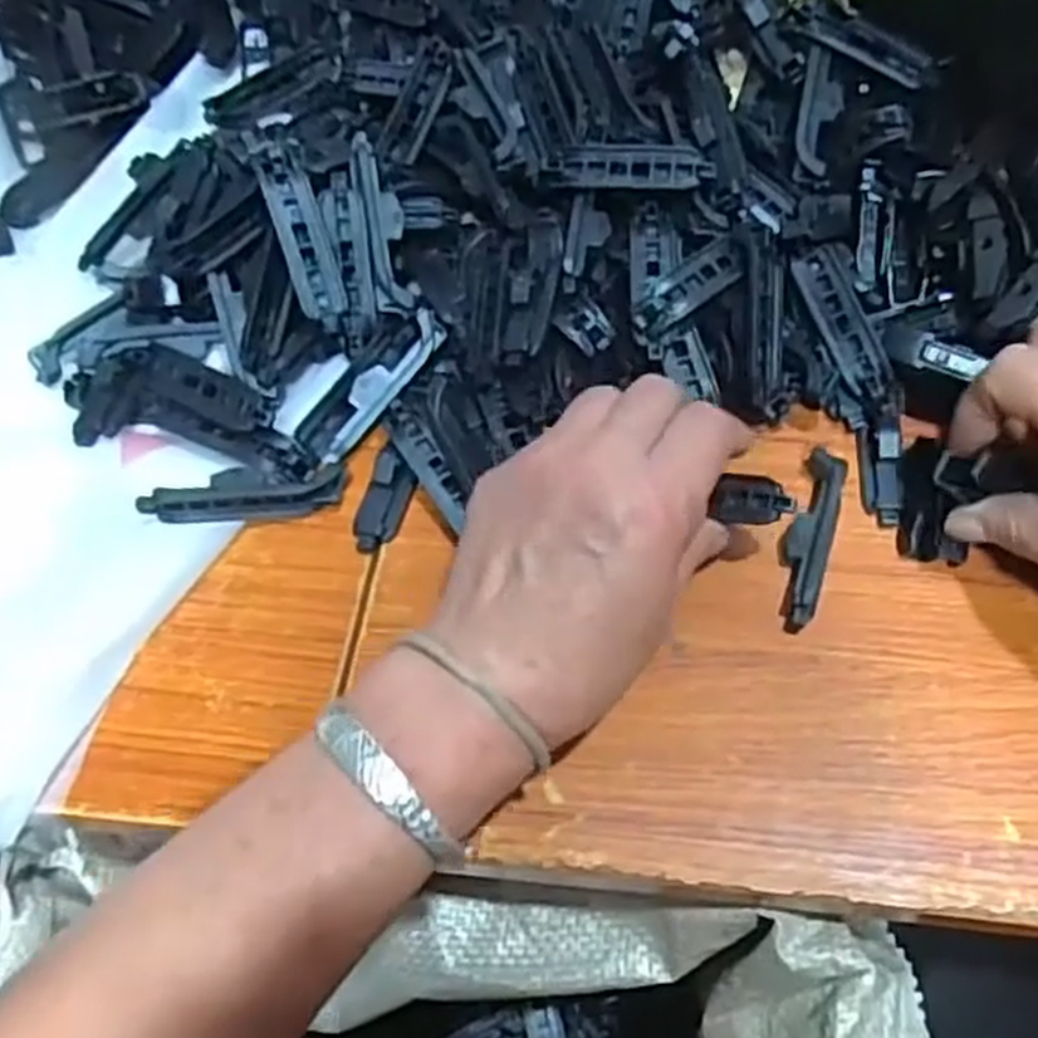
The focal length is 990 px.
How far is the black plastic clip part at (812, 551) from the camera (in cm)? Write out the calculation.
Endpoints: (828, 450), (784, 632)
Actual size ≈ 7.3 cm
Apparent size = sqrt((828 - 784)^2 + (632 - 450)^2) = 187 px
Distance = focal length * actual size / apparent size = 990 * 7.3 / 187 = 38.6 cm
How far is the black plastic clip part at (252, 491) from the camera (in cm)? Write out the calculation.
Endpoints: (137, 498), (344, 488)
Actual size ≈ 8.2 cm
Apparent size = sqrt((344 - 137)^2 + (498 - 488)^2) = 207 px
Distance = focal length * actual size / apparent size = 990 * 8.2 / 207 = 39.2 cm
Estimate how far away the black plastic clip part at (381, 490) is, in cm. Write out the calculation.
Endpoints: (398, 452), (362, 552)
Actual size ≈ 4.3 cm
Apparent size = sqrt((398 - 362)^2 + (552 - 452)^2) = 106 px
Distance = focal length * actual size / apparent size = 990 * 4.3 / 106 = 40.2 cm
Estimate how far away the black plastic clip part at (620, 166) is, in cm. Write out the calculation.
Endpoints: (548, 168), (714, 170)
Actual size ≈ 7.0 cm
Apparent size = sqrt((714 - 548)^2 + (170 - 168)^2) = 166 px
Distance = focal length * actual size / apparent size = 990 * 7.0 / 166 = 41.7 cm
